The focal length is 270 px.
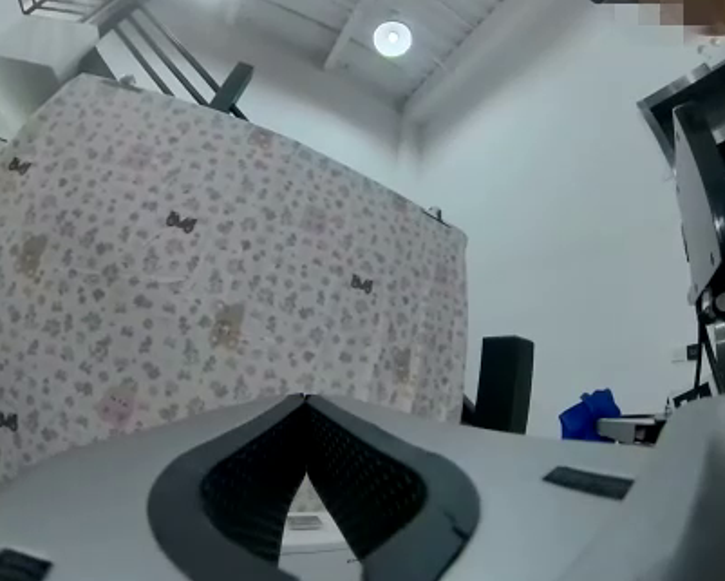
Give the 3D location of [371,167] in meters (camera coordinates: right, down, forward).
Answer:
(0.157, -1.616, 3.400)

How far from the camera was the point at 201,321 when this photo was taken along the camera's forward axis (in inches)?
24.14

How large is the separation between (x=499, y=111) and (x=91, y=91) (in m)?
3.320

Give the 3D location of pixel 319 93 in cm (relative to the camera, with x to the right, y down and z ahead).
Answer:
(-52.1, -275.0, 318.6)

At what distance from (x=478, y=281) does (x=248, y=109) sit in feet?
9.954

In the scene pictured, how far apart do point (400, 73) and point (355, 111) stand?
942 millimetres

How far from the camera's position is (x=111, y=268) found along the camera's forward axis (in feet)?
1.656

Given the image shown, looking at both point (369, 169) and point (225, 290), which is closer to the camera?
point (225, 290)

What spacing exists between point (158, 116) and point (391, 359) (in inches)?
43.29

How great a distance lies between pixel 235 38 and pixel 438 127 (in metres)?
3.179

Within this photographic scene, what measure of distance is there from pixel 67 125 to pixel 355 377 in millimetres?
1200

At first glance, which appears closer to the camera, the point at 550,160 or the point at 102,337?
the point at 102,337

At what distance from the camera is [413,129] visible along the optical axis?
3836 mm

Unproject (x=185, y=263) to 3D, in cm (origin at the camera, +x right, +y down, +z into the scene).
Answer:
(-45.5, -6.1, 61.0)

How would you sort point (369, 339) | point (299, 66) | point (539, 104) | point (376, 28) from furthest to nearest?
point (299, 66)
point (376, 28)
point (539, 104)
point (369, 339)

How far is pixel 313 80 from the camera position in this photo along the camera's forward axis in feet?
10.423

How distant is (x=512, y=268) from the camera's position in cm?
205.8

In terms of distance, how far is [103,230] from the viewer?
0.500 m

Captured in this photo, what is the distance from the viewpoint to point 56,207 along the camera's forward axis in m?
0.426

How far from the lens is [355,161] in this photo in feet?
10.699

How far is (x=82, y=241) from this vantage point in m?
0.466

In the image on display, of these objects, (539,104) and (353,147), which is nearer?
(539,104)

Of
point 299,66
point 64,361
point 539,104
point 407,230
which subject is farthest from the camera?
point 299,66
